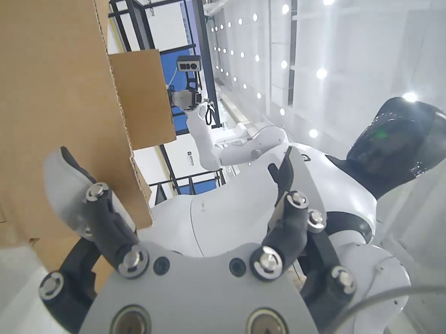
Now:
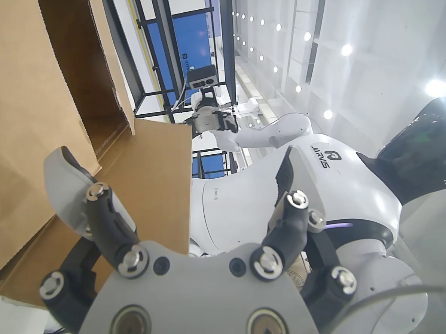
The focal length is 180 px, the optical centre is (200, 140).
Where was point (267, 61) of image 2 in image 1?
[250, 89]
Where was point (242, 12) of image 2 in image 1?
[223, 47]
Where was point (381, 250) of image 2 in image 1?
[359, 240]
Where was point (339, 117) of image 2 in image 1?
[324, 136]
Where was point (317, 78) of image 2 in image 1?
[298, 101]
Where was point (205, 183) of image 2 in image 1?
[193, 199]
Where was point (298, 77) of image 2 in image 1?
[280, 101]
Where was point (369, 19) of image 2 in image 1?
[337, 44]
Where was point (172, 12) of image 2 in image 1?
[158, 49]
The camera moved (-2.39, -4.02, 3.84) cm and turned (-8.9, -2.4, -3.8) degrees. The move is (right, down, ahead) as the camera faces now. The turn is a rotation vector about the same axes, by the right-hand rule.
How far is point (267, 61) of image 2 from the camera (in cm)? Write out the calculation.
Same point in image 1: (250, 89)
Lens distortion: small
Corrected for the turn = (250, 89) rotated by (8.9, 2.4, 3.8) degrees = (266, 60)
Parallax in x = 266 - 267 = -1 px, too small to triangulate
Depth ~ 544.0 cm
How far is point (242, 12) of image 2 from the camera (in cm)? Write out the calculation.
Same point in image 1: (223, 47)
Lens distortion: small
Corrected for the turn = (223, 47) rotated by (8.9, 2.4, 3.8) degrees = (241, 10)
Parallax in y = 10 - 12 = -2 px, too small to triangulate
Depth ~ 583.7 cm
